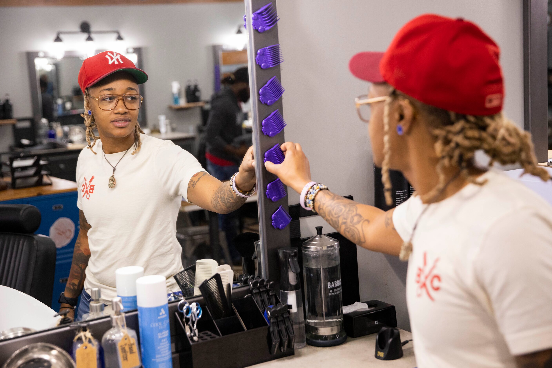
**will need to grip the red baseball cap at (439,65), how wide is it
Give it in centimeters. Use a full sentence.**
The breadth of the red baseball cap at (439,65) is about 15cm.

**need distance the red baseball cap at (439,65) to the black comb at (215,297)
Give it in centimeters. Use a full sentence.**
The real-world distance between the red baseball cap at (439,65) and the black comb at (215,297) is approximately 83cm.

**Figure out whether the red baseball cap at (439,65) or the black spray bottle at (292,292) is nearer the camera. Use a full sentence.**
Of the black spray bottle at (292,292) and the red baseball cap at (439,65), the one in front from the camera's view is the red baseball cap.

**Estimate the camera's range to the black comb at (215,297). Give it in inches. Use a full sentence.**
Measured from the camera, the black comb at (215,297) is 72in away.

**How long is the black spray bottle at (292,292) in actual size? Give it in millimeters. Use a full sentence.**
The object referred to as the black spray bottle at (292,292) is roughly 255mm long.

